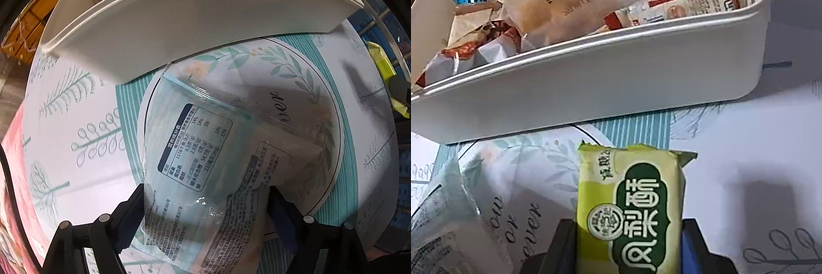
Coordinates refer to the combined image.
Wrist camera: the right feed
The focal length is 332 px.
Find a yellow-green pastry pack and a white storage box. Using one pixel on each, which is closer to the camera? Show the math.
Yellow-green pastry pack: pixel (629, 224), depth ≈ 11.3 cm
White storage box: pixel (583, 72), depth ≈ 17.4 cm
Depths: 11.3 < 17.4
Closer to the camera: yellow-green pastry pack
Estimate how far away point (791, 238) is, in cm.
16.3
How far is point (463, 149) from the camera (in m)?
0.280
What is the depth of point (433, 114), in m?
0.223
